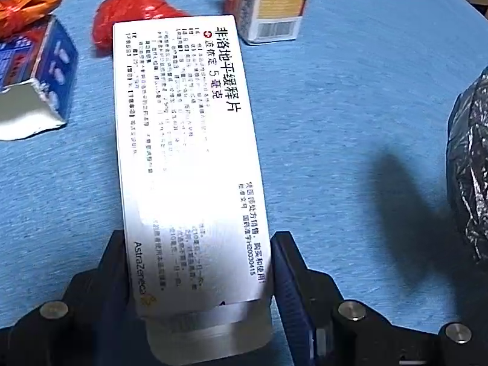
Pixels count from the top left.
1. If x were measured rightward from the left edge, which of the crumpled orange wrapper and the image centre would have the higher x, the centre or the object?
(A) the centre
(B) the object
A
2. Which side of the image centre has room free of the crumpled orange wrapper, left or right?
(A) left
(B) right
B
